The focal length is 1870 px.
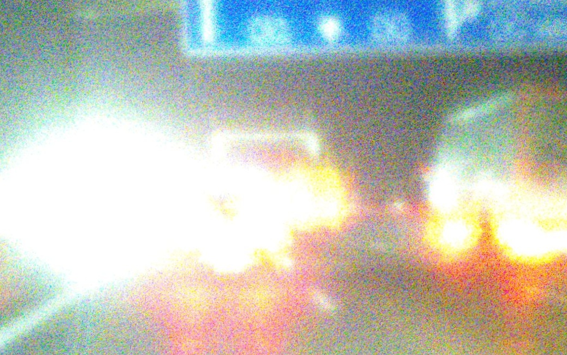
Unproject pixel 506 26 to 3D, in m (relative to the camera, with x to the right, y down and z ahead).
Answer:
(6.89, -4.62, 58.07)

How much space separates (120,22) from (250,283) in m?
27.3

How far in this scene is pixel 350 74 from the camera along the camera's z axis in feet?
190

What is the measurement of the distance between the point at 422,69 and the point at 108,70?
9.66 metres

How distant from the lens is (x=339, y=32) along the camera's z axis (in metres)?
57.9

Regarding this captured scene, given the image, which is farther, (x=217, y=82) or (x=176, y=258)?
(x=217, y=82)

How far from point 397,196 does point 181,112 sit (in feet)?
23.6

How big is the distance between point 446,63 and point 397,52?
1.56 m

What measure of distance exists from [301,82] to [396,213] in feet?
16.4

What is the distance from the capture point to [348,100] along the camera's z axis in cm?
5805

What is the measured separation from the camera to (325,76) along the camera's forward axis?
190 feet

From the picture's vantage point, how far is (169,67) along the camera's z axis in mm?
57873

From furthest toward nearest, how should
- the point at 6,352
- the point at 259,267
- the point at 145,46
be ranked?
the point at 145,46
the point at 259,267
the point at 6,352

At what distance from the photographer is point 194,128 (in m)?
58.1

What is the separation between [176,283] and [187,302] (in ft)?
1.23

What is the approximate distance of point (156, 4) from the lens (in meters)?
58.0

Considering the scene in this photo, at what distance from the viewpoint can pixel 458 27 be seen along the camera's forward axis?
5803cm

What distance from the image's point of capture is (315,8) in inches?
2278

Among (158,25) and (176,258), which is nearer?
(176,258)

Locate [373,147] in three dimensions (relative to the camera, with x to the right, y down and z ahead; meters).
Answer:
(2.80, -0.93, 58.09)

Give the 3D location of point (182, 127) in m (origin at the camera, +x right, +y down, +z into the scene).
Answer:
(-3.13, -1.52, 58.01)

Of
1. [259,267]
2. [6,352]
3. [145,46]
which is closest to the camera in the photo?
[6,352]

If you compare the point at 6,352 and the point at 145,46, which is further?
the point at 145,46
